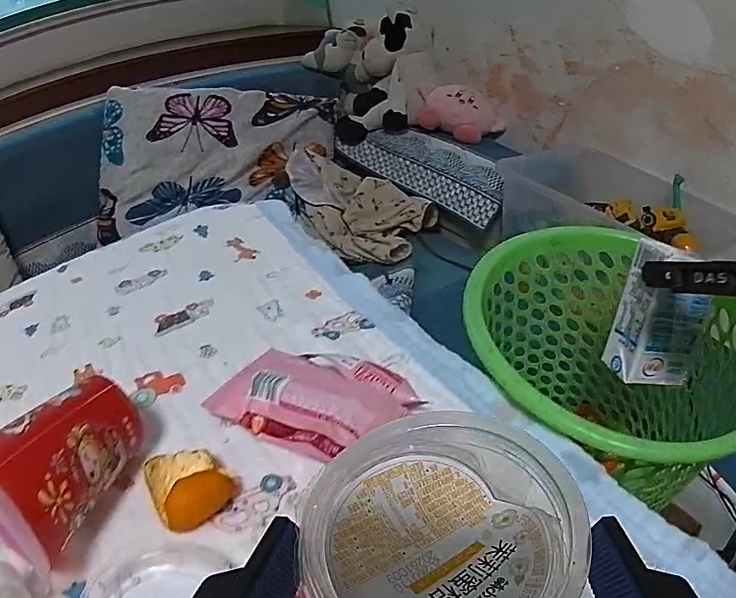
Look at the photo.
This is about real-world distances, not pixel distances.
The straight-line distance between the spot at (95, 92) and the spot at (142, 62) is 159 mm.
The nearer to the camera, of the spot at (635, 295) and the spot at (482, 511), is the spot at (482, 511).
The distance separating the spot at (539, 175) and the spot at (471, 81) is roughly 438 mm.
